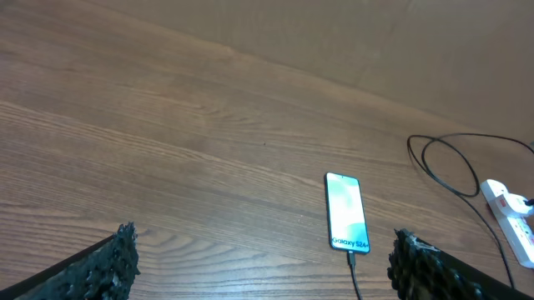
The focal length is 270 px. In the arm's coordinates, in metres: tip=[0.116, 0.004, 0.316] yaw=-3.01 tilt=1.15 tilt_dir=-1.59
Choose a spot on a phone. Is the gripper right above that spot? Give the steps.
Phone: pixel (349, 237)
Spot straight below the gripper: below the image
Offset right in the image ≈ 0.260 m
Offset up in the image ≈ 0.147 m
Image right, in the arm's axes = (cos(yaw), sin(yaw)) = (cos(-3.01), sin(-3.01)) = (-0.991, -0.131)
Image up, in the arm's axes = (-sin(yaw), cos(yaw)) = (0.131, -0.991)
Move = offset right × image right + offset up × image up = 0.260 × (-0.991, -0.131) + 0.147 × (0.131, -0.991) = (-0.238, -0.180) m
Goal = tip + move = (0.116, 0.004) + (-0.238, -0.180) = (-0.122, -0.176) m
Distance to move = √((-0.238)² + (-0.180)²) = 0.298 m
Lined up (within 0.02 m)? 0.298 ≥ 0.02, so no
